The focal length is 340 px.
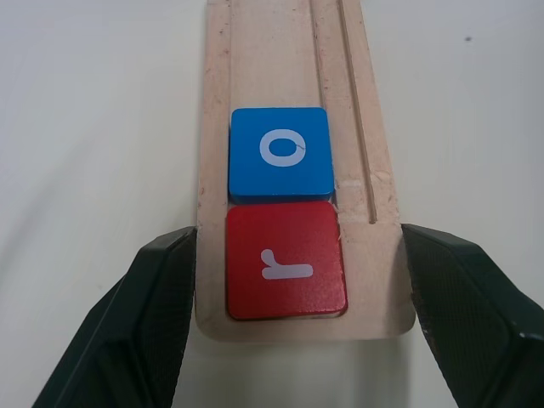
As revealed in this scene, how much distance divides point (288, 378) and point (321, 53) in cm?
11.9

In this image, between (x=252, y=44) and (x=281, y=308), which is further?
(x=252, y=44)

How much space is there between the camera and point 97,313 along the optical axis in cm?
6.4

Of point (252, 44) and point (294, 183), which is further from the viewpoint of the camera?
point (252, 44)

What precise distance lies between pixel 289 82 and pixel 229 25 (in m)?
0.04

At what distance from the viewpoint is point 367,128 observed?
116mm

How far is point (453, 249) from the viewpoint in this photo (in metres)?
0.07

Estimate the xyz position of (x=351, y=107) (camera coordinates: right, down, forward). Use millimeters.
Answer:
(26, -33, 121)

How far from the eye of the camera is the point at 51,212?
0.12 meters

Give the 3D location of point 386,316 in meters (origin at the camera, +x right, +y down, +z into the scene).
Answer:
(0.029, 0.032, 0.090)

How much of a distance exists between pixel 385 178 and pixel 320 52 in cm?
6.1

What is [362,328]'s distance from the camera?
0.293 ft

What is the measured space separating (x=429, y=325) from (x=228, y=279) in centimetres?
5.2

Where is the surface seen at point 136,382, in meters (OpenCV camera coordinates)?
(-0.027, 0.034, 0.062)

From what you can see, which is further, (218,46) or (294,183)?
(218,46)

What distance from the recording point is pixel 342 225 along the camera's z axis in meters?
0.10

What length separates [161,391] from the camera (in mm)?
68

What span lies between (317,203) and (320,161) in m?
0.01

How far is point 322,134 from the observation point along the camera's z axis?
108 millimetres

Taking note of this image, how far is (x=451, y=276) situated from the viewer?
2.88 inches

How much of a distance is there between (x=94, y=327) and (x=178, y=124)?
93mm
